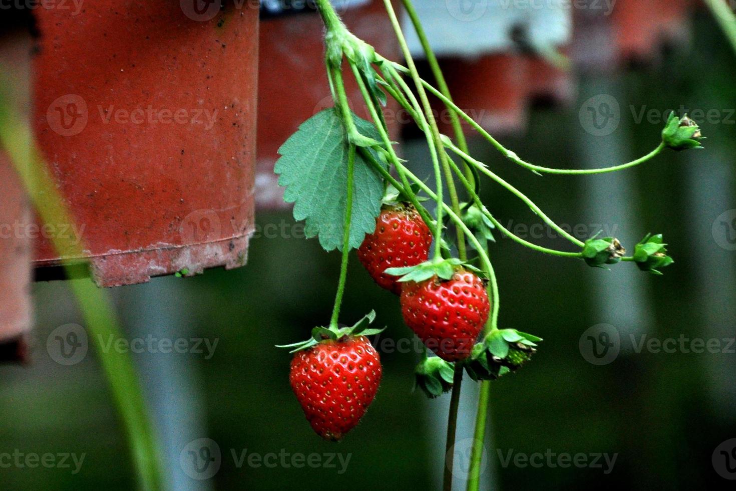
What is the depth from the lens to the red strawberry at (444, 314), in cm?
122.1
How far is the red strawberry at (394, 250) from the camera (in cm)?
125.1
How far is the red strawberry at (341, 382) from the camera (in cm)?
125.0
